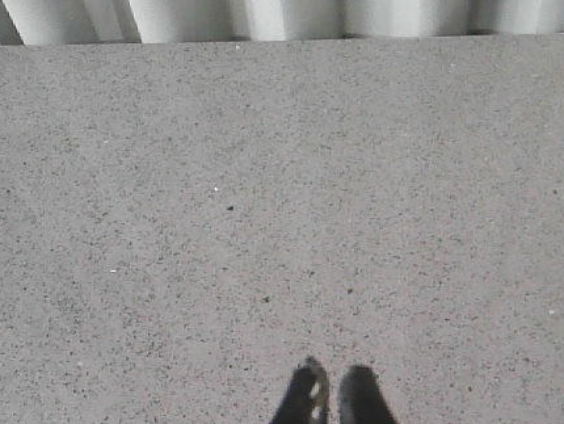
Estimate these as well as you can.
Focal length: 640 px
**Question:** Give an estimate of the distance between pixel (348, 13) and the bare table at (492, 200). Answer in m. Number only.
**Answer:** 0.259

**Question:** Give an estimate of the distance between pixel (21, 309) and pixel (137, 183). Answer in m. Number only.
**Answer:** 0.133

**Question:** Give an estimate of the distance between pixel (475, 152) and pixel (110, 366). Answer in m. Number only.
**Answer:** 0.322

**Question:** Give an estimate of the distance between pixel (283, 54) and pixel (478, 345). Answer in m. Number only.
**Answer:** 0.346

